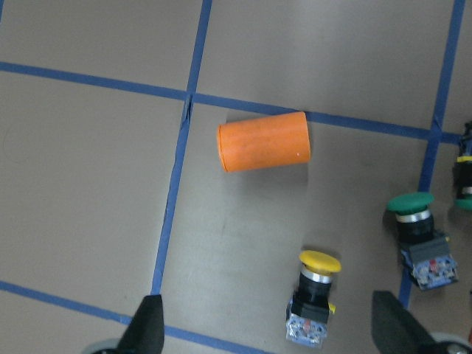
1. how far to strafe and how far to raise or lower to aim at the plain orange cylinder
1 in to the right and 3 in up
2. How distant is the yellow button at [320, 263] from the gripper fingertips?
about 6 in
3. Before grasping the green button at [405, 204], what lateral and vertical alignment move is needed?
5 in to the right and 1 in up
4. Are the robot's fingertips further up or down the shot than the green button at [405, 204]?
down
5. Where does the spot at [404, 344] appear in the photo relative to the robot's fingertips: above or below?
below
